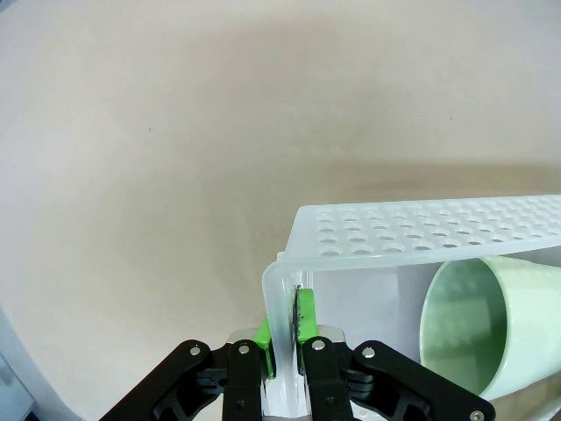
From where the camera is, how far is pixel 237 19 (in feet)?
0.498

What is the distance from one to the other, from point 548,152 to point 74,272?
1.267 feet

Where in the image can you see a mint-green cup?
[478, 321]

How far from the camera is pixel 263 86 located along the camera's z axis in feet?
0.542

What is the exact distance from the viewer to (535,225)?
4.07 inches

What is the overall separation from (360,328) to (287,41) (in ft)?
0.634

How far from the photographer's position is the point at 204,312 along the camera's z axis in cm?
23.3

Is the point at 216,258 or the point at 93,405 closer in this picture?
the point at 216,258

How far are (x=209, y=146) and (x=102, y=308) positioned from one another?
0.636 ft

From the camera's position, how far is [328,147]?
6.83 inches

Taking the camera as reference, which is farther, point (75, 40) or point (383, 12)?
point (75, 40)

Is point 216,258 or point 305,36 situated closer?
point 305,36

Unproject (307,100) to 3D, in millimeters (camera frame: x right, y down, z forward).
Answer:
(15, -62, 165)

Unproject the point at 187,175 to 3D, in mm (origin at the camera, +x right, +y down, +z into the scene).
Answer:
(-58, -25, 192)

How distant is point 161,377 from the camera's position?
0.273 ft

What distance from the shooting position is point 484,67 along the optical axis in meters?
0.140

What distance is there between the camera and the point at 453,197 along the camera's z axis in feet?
0.564

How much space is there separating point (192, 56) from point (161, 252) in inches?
5.34
